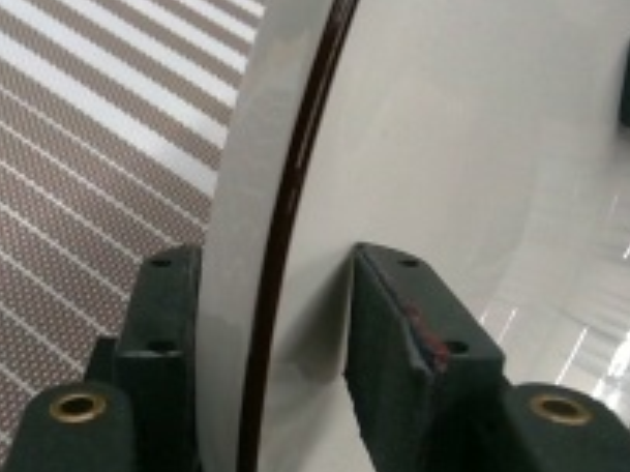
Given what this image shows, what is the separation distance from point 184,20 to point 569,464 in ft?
0.84

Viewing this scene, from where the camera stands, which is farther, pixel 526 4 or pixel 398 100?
pixel 526 4

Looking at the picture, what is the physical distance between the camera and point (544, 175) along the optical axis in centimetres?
18.2

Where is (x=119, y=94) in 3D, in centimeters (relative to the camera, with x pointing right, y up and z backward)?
(-7.0, 5.0, -23.5)

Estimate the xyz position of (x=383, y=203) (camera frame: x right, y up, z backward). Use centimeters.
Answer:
(1.1, 0.5, -12.0)

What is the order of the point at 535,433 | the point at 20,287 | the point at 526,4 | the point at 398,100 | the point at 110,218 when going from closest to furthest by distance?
1. the point at 535,433
2. the point at 398,100
3. the point at 526,4
4. the point at 20,287
5. the point at 110,218

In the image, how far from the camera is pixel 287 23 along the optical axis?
73 millimetres

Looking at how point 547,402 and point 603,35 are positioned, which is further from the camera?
point 603,35

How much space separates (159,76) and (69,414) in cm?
20.3

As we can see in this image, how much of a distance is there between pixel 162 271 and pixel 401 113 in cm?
4.9

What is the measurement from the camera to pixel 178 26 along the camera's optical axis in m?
0.28

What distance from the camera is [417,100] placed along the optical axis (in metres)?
0.12

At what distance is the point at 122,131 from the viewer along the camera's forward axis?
0.733 ft

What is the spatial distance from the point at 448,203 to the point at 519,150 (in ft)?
0.10

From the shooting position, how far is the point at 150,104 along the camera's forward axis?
9.36 inches

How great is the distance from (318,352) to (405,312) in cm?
2.3

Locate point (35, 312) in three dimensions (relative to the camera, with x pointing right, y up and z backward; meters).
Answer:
(-0.074, -0.020, -0.168)

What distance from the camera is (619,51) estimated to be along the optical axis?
0.584 ft

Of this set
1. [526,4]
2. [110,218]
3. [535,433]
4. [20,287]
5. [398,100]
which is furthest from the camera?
[110,218]

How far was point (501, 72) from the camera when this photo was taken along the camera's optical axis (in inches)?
5.78

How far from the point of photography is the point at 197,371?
0.257 feet

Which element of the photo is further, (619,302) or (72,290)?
(619,302)

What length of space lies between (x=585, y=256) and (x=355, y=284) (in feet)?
0.41
